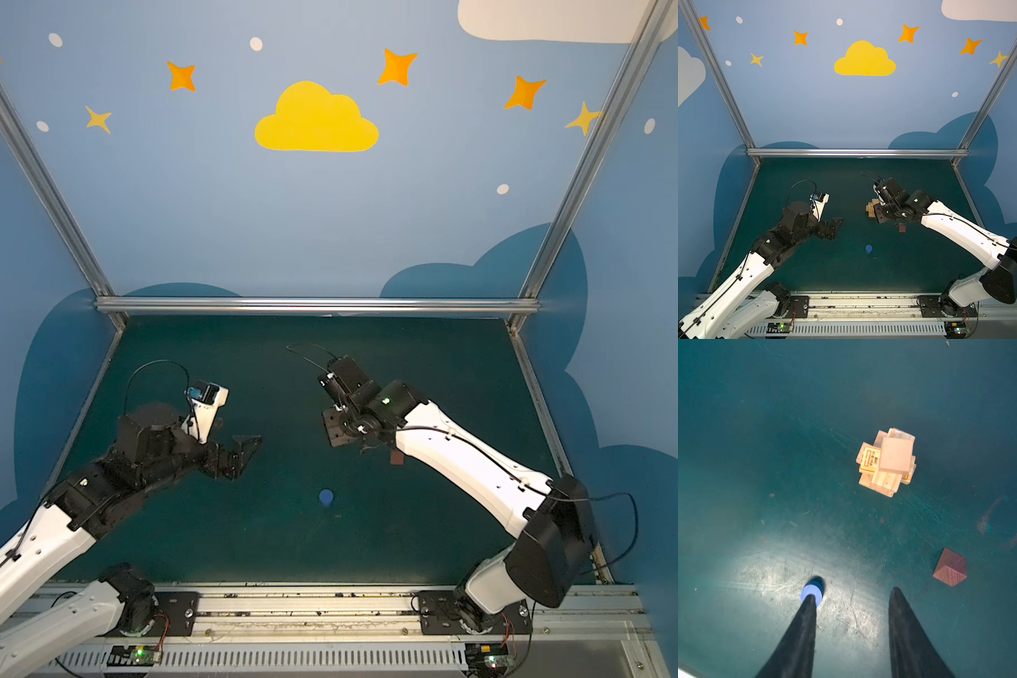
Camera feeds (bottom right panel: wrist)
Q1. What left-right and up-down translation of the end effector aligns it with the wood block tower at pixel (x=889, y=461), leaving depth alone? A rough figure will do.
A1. Right by 2 inches; up by 1 inch.

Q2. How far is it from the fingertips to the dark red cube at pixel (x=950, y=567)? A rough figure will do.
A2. 8 inches.

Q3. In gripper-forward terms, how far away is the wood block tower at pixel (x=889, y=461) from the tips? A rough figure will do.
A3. 5 inches.

